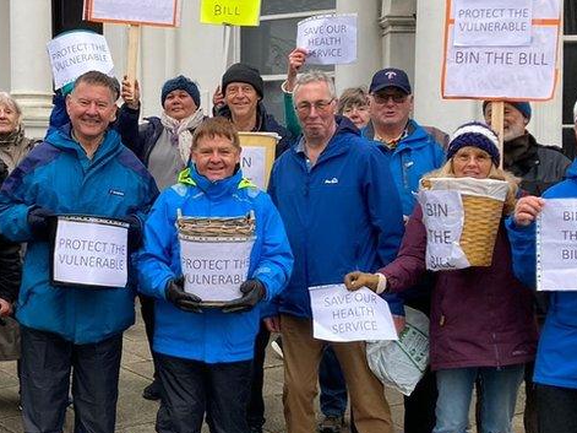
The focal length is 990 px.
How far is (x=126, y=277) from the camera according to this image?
415 centimetres

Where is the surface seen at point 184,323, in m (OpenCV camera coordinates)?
(-0.44, 0.45, 4.14)

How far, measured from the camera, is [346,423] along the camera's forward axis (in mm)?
5942

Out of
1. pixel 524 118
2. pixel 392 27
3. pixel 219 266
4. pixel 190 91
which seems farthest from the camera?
pixel 392 27

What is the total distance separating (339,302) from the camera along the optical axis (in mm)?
4254

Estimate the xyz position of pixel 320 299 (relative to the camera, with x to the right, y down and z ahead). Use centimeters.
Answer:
(13, 36, 428)

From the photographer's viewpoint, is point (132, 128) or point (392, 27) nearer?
point (132, 128)

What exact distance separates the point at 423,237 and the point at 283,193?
27.4 inches

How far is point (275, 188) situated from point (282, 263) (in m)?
0.58

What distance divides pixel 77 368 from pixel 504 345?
185cm

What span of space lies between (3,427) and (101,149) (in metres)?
2.19

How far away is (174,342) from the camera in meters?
4.15

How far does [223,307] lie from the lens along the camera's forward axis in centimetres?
398

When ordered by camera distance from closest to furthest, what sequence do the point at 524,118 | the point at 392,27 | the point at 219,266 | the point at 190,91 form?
1. the point at 219,266
2. the point at 524,118
3. the point at 190,91
4. the point at 392,27

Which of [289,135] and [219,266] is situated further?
[289,135]

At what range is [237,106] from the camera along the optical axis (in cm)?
546

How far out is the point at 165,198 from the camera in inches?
166

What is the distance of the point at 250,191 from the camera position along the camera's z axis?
420 centimetres

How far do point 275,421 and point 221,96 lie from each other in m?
1.99

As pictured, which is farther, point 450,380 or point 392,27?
point 392,27

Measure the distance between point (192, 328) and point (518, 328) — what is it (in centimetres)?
135

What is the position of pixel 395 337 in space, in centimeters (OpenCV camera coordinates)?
(44, 51, 424)

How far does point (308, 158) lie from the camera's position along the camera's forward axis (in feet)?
15.0
